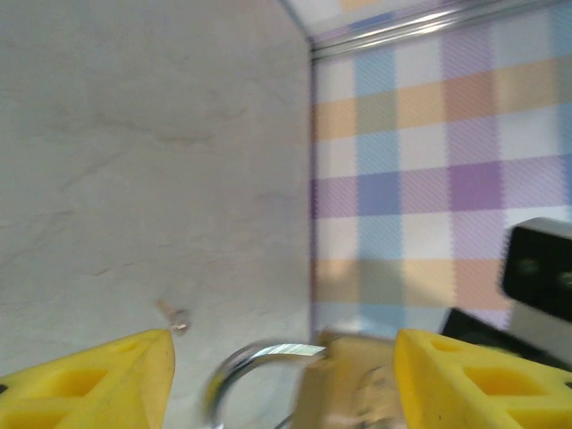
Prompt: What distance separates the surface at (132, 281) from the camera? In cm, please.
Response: about 30.5 cm

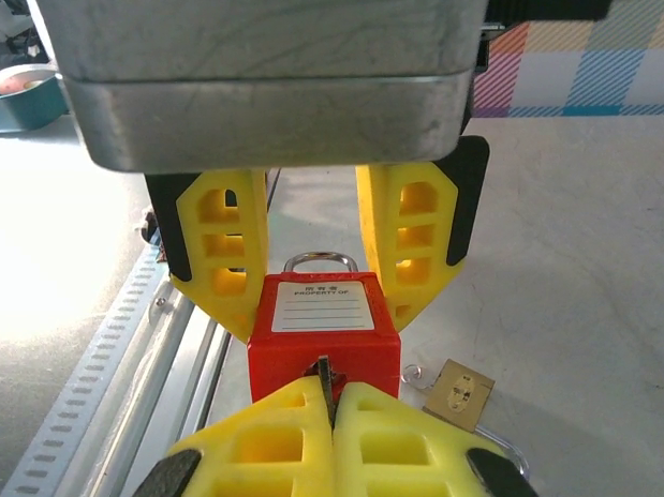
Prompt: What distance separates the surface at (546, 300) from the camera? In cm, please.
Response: about 39.7 cm

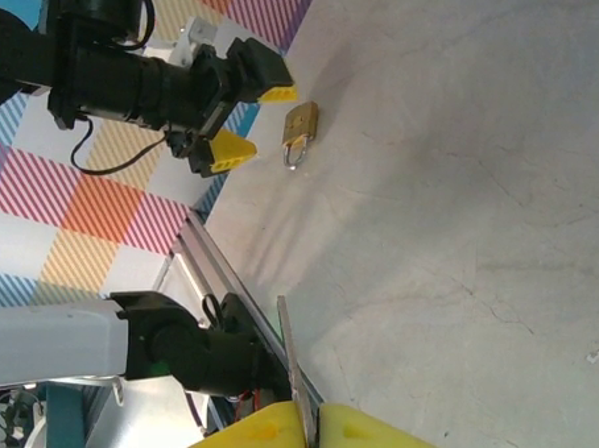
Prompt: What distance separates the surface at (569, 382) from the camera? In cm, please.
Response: about 28.4 cm

